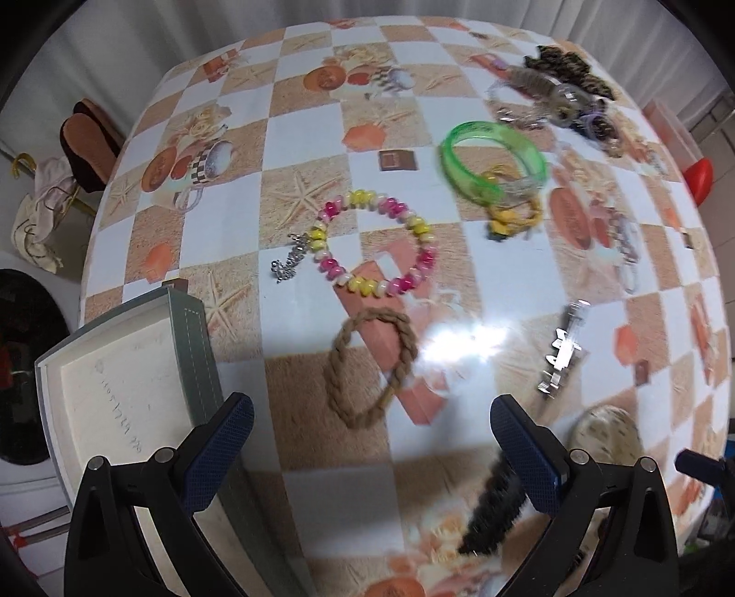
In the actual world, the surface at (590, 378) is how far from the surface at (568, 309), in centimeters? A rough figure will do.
5 cm.
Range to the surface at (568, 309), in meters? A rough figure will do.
0.15 m.
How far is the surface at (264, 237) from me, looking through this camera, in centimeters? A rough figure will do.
17 cm.
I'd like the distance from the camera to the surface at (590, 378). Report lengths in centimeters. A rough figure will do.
14 cm.
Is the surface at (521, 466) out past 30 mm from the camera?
Yep.
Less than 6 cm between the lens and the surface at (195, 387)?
Nope.
